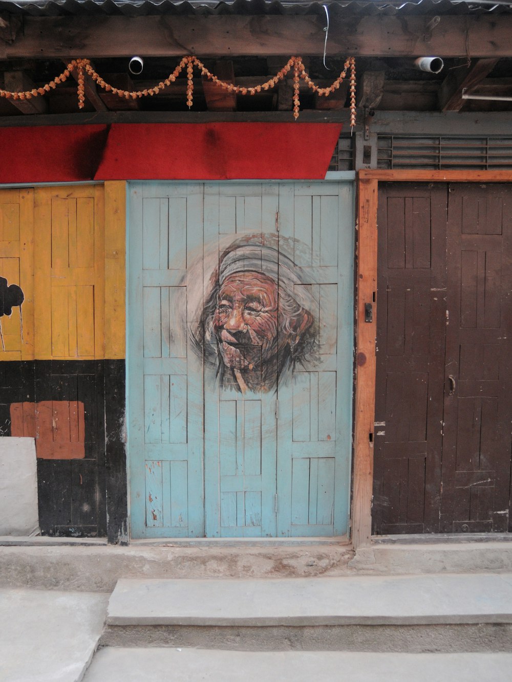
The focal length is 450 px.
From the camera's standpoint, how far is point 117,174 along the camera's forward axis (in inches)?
135

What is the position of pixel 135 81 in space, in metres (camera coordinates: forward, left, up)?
(3.45, 0.92, 1.98)

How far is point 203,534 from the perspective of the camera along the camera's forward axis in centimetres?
360

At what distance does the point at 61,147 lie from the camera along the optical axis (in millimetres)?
3467

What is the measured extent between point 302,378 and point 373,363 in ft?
1.81

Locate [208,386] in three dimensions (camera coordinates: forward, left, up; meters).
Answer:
(3.57, 0.37, -0.35)

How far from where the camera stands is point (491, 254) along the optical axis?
11.7 feet

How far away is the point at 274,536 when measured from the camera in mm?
3600

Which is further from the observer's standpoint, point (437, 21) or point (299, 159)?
point (299, 159)

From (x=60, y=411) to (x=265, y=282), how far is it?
1.92 metres

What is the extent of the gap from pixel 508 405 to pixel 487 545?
1.10m

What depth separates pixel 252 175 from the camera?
342 cm

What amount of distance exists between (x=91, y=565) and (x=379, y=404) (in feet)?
8.25

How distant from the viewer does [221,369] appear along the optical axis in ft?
11.7

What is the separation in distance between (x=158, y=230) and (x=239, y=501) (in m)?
2.21

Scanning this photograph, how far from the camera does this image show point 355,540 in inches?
137

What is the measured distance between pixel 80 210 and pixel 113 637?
305 centimetres

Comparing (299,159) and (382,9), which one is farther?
(299,159)

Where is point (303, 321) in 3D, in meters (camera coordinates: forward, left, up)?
(3.56, -0.37, 0.15)

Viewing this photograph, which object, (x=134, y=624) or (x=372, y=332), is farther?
(x=372, y=332)

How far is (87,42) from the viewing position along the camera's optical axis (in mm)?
2824
